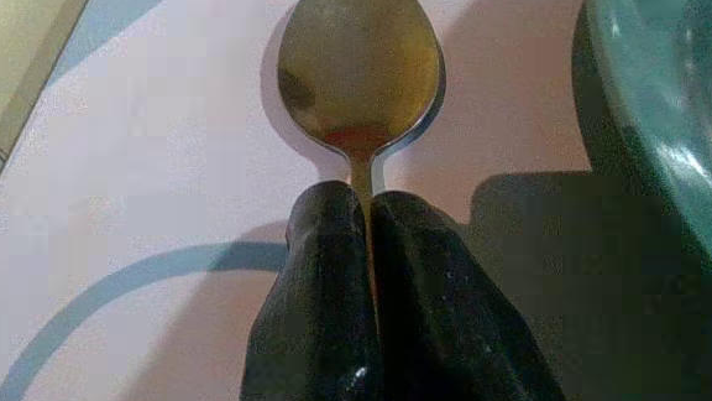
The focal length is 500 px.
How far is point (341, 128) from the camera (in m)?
0.119
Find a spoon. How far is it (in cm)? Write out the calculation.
Location: (359, 55)
Edge pixels: (302, 129), (434, 35)
Apparent span = sqrt((434 - 302)^2 + (129 - 35)^2) = 162 px
Actual span: about 4.0 cm
Distance from the camera = focal length * actual span / apparent span = 500 * 4.0 / 162 = 12.3 cm
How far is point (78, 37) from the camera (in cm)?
16.6
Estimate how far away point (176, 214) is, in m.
0.124
